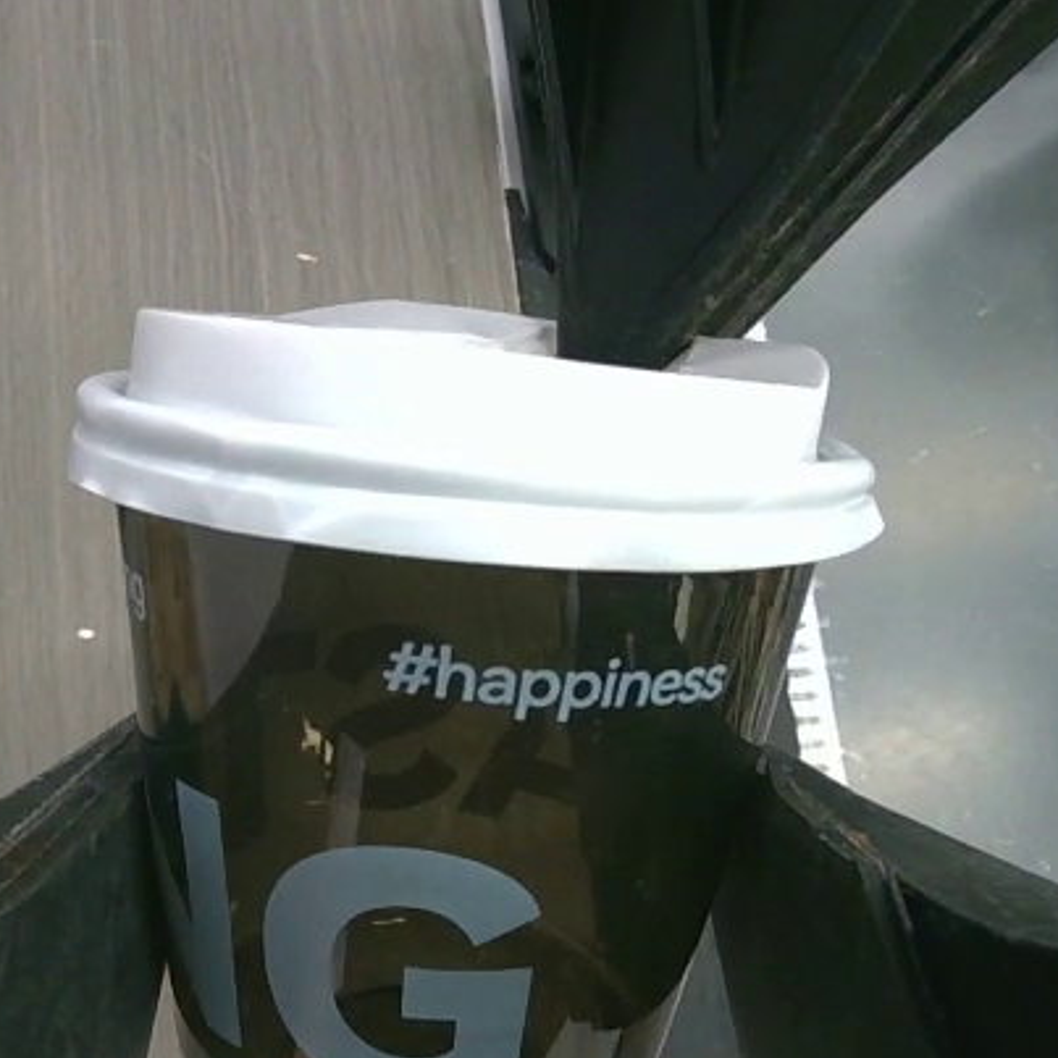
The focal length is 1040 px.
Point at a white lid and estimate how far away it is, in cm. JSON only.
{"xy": [384, 423], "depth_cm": 8.4}
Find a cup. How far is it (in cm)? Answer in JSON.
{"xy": [471, 586], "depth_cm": 8.5}
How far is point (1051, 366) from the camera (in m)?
0.562
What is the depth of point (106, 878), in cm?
11.1
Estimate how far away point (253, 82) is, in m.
0.454
